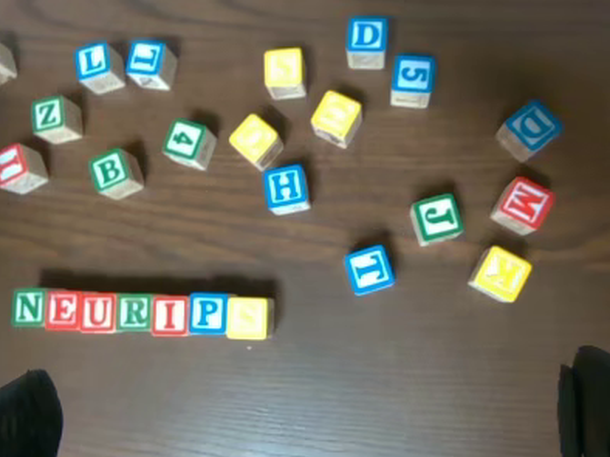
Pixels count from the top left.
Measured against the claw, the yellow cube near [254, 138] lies left.
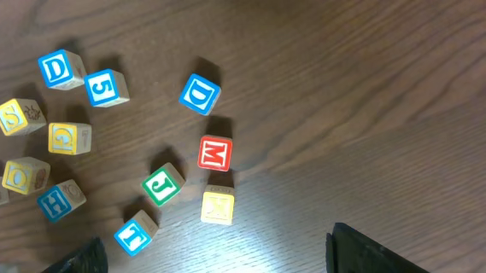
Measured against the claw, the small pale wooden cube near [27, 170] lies left.
